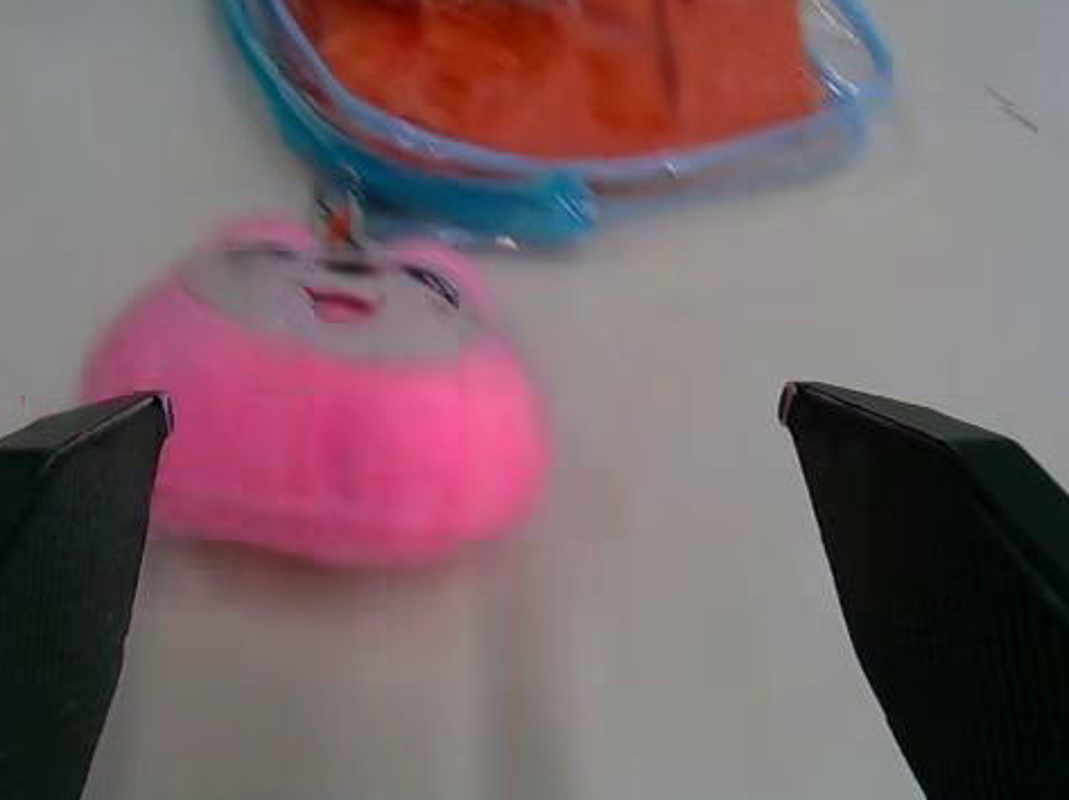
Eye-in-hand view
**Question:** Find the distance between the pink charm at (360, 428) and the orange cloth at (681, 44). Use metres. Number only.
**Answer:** 0.192

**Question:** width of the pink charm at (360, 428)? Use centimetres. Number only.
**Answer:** 6.3

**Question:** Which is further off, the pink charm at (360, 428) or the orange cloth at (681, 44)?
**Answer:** orange cloth

